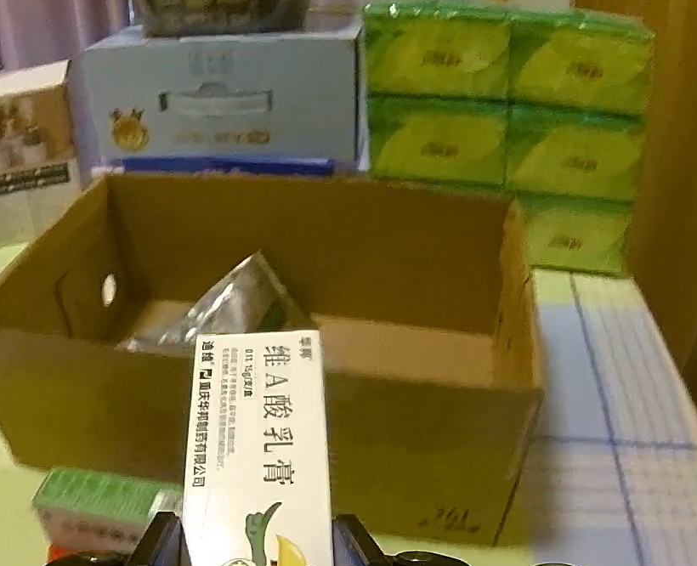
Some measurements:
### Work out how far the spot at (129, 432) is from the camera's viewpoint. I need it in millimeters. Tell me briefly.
The spot at (129, 432) is at a depth of 349 millimeters.

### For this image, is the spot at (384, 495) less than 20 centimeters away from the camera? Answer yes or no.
no

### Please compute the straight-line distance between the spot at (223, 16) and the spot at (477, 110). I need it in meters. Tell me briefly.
Going straight from the spot at (223, 16) to the spot at (477, 110) covers 0.251 meters.

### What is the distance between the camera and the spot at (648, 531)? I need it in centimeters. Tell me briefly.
Seen from the camera, the spot at (648, 531) lies at a depth of 36.4 centimeters.

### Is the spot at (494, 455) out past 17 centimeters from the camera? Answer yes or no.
yes

